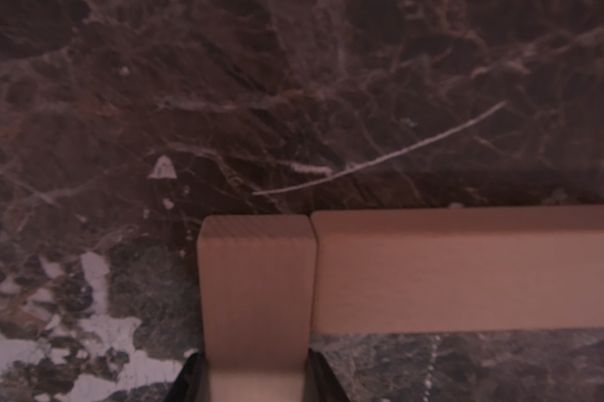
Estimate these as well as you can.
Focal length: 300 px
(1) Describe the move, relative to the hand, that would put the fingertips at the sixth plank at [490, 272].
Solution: right: 0.06 metres, up: 0.04 metres, back: 0.00 metres
